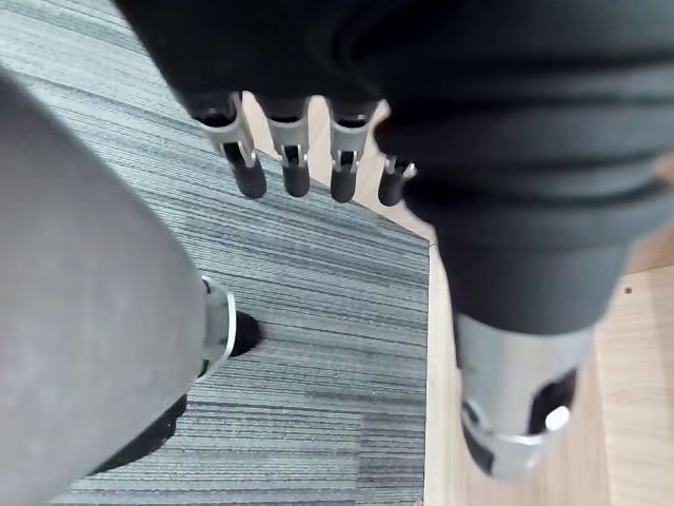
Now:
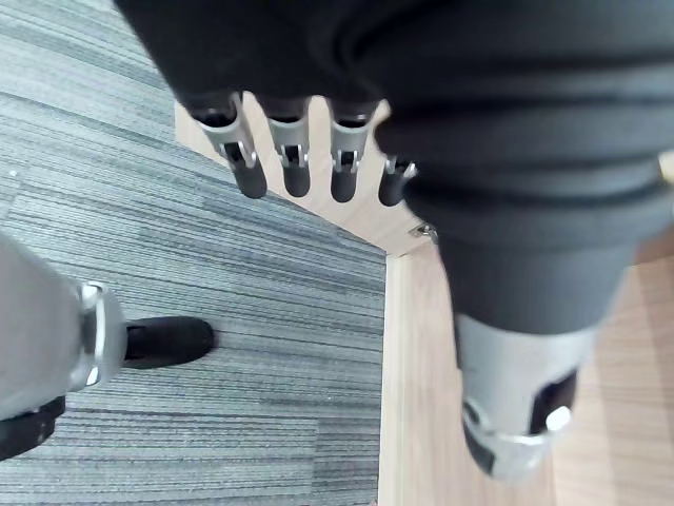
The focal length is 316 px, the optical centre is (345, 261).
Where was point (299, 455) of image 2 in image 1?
[344, 450]
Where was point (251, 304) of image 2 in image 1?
[294, 295]
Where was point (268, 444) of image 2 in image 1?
[313, 437]
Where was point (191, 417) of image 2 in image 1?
[238, 408]
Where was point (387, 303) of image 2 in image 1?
[430, 296]
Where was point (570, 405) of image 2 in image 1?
on the gripper
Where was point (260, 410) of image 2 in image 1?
[305, 403]
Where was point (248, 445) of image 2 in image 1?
[294, 437]
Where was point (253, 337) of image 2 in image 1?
[297, 329]
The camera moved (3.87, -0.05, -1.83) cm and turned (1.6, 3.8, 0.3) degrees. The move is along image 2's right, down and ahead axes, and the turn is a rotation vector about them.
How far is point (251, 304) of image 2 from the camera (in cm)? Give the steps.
In image 1: (294, 295)
Lens distortion: small
Without the rotation = (294, 295) rotated by (-1.6, -3.8, -0.3) degrees = (272, 305)
Disparity in x = 272 - 251 = 21 px
Pixels from centre = 272 - 345 = -73 px
Depth = (focal length * move right - pixels from centre * move ahead) / disparity = (316 * 3.87 - (-73) * (-1.83)) / 21 = (1222.92 - 133.59) / 21 = 1089.33 / 21 = 51.9 cm
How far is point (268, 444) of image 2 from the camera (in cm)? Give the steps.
In image 1: (313, 437)
Lens distortion: small
Without the rotation = (313, 437) rotated by (-1.6, -3.8, -0.3) degrees = (292, 451)
Disparity in x = 292 - 268 = 24 px
Pixels from centre = 292 - 345 = -53 px
Depth = (focal length * move right - pixels from centre * move ahead) / disparity = (316 * 3.87 - (-53) * (-1.83)) / 24 = (1222.92 - 96.99) / 24 = 1125.93 / 24 = 46.9 cm
